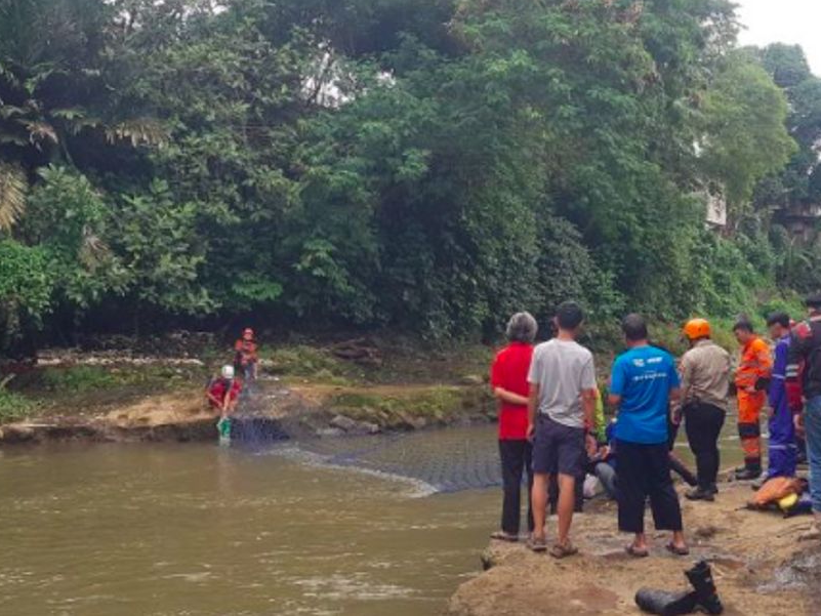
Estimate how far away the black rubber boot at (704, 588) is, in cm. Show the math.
Endpoints: (696, 561), (719, 615)
True span ≈ 32.5 cm
Span in the image = √((719 − 696)² + (615 − 561)²) = 59 px
Focal length ≈ 960 px
Depth = focal length × true span / span in the image = 960 × 32.5 / 59 = 528.8 cm
